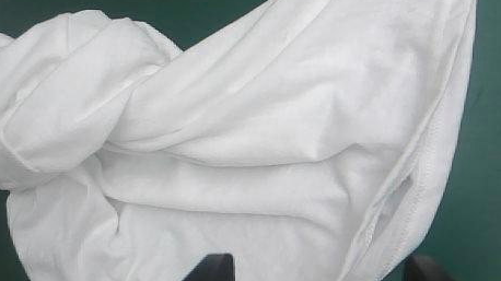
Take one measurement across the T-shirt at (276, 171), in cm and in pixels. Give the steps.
Real span ≈ 27.5 cm
Edges: (9, 225), (458, 135)
Apparent span = sqrt((458 - 9)^2 + (225 - 135)^2) = 458 px
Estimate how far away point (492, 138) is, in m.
0.303
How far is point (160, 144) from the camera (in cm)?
29.3
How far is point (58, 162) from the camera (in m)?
0.286
